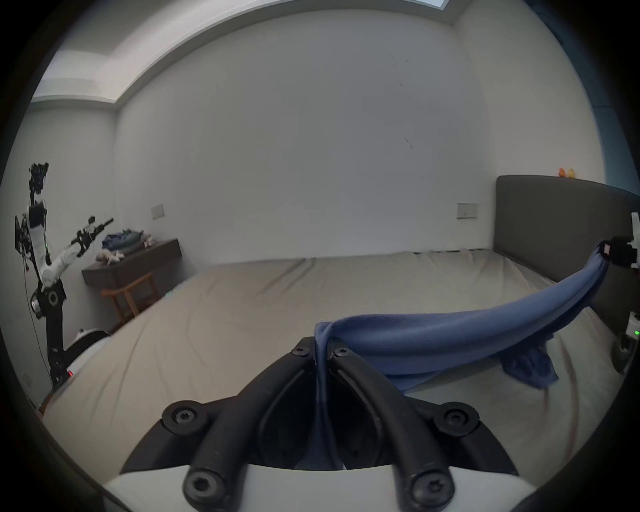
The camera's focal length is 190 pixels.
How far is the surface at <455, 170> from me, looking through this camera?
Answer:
about 86.2 cm
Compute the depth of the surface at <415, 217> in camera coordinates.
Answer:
about 98.5 cm
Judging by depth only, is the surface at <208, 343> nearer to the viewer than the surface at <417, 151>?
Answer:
yes
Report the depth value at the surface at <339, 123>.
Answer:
about 85.4 cm
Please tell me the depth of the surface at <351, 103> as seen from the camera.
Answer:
about 80.8 cm
